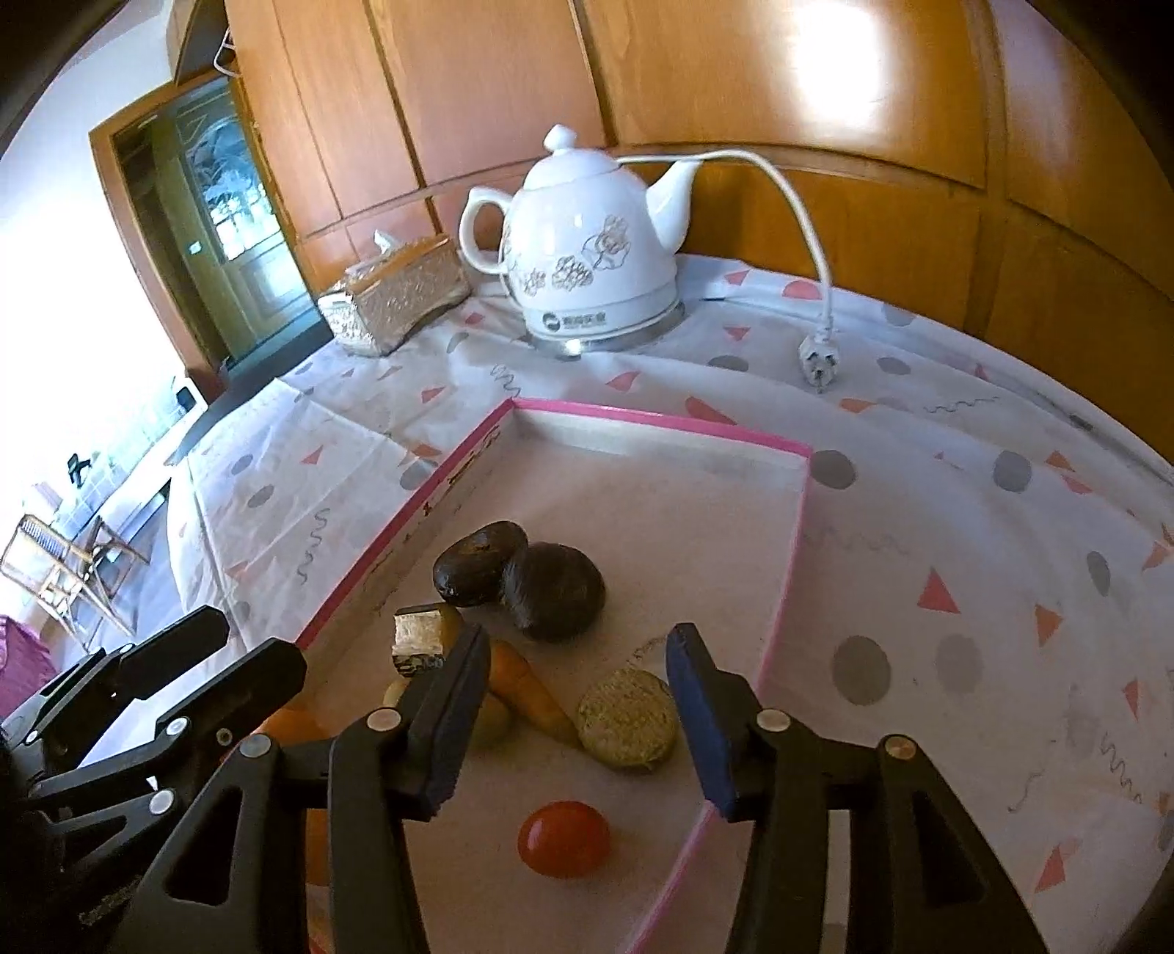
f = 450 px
Vertical direction of the dark brown round fruit @ (552, 591) from the white flowered electric kettle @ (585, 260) in the frame: down
The depth of the white flowered electric kettle relative to the dark brown round fruit @ (552, 591), from the camera's perspective: farther.
Pushing the carrot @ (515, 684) to the white flowered electric kettle moves it, in depth from the camera, farther
As the camera sees it, getting the dark brown round fruit @ (552, 591) to the pink-rimmed shallow tray @ (687, 511) takes a move of 2.6 in right, 1.2 in up and 1.9 in forward.
The white flowered electric kettle is the target; the vertical direction the carrot needs to travel in the image is up.
